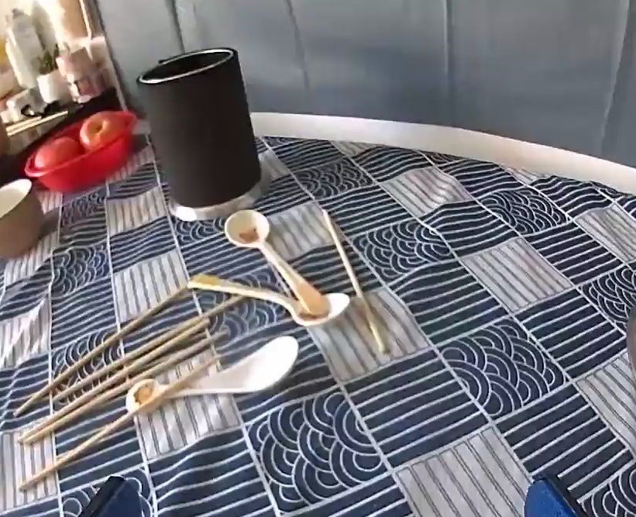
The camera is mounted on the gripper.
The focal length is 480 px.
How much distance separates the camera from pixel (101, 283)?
44.8 centimeters
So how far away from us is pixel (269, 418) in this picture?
30.5 centimeters
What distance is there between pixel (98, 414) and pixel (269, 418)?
13.8 centimeters
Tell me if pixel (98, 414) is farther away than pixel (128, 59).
No
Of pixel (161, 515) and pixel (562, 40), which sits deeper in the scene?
Pixel (562, 40)
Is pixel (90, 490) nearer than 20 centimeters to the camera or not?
No
